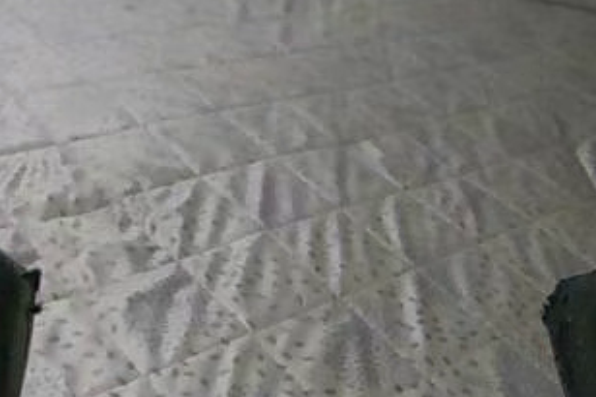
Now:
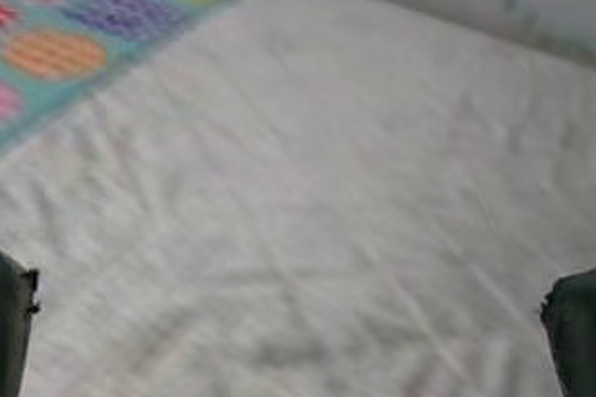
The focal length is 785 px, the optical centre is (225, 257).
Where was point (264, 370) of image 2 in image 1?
[52, 217]
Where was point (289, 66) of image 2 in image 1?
out of view
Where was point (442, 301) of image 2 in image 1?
[202, 143]
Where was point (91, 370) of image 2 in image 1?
out of view
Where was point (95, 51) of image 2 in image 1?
out of view
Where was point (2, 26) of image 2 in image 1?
out of view
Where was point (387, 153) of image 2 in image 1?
[135, 31]
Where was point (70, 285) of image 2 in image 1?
out of view
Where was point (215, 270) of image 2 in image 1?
out of view
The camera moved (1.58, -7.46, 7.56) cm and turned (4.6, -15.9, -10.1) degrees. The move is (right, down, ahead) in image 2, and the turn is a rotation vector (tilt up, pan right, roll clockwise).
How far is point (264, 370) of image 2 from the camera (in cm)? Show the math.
Same point in image 1: (52, 217)
Lens distortion: small
Corrected for the turn = (52, 217) rotated by (-4.6, 15.9, 10.1) degrees = (276, 270)
Parallax in y = 270 - 370 = -100 px
Pixels from centre = 270 - 257 = 13 px
Depth = (focal length * move down - pixels from centre * move ahead) / parallax = (785 * (-7.46) - 13 * 7.56) / (-100) = (-5856.1 - 98.28) / (-100) = -5954.38 / (-100) = 59.5 cm
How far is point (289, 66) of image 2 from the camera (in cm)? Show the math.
Same point in image 1: out of view, so can't triangulate
Depth by eye ≈ 103.7 cm
